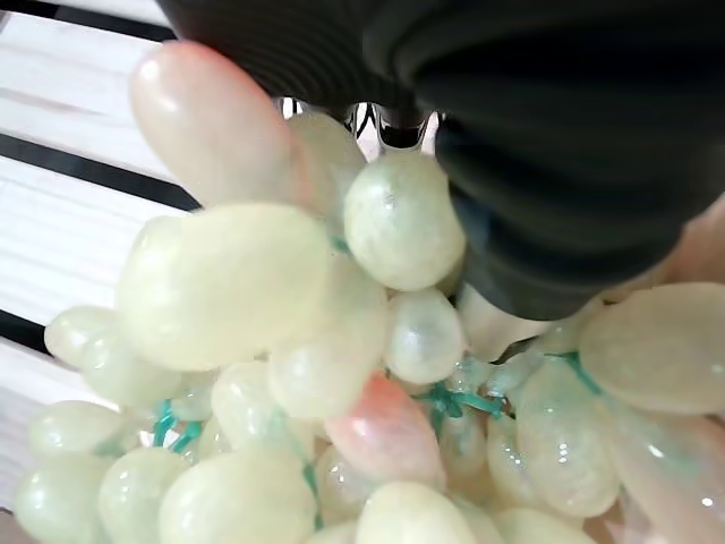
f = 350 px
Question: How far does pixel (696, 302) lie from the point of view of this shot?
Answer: approx. 2.8 inches

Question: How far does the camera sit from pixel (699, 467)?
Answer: approx. 2.8 inches

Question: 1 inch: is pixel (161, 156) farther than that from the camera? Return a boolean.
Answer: true

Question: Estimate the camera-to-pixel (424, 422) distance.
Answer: approx. 3.3 inches

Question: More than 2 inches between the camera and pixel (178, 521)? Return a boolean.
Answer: true

